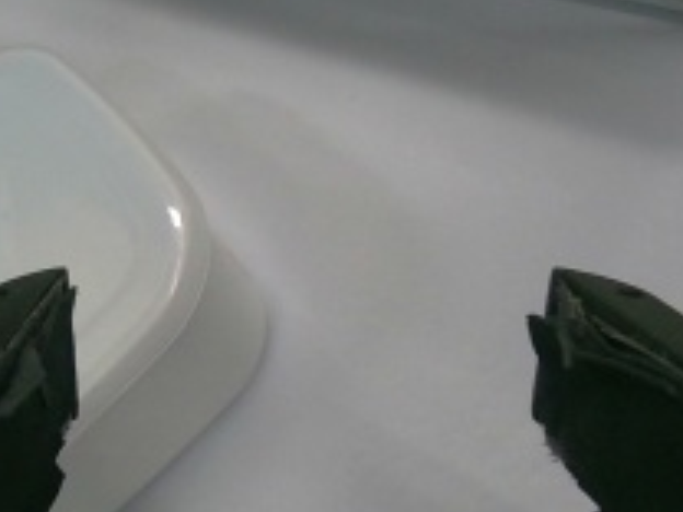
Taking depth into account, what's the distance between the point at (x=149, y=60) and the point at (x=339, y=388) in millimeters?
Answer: 150 mm
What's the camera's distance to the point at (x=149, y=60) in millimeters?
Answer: 266 mm
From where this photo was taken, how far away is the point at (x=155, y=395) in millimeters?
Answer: 207 mm
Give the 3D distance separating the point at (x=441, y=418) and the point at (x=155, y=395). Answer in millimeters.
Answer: 83 mm
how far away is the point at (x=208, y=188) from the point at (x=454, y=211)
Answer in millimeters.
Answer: 80 mm
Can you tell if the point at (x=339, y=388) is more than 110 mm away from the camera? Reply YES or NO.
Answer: YES
